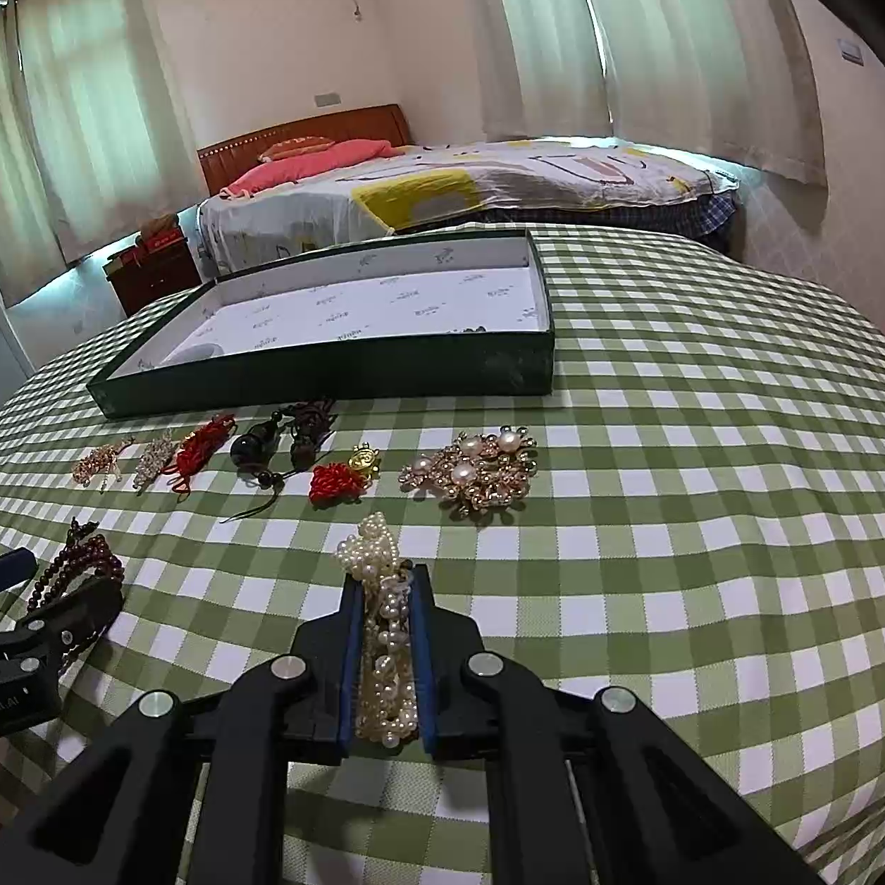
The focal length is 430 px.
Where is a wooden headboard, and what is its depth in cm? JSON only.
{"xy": [226, 160], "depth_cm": 183.6}
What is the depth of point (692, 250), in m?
0.389
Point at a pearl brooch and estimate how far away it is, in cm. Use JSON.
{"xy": [476, 472], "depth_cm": 15.6}
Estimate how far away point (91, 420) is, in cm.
30.6
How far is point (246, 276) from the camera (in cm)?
39.9
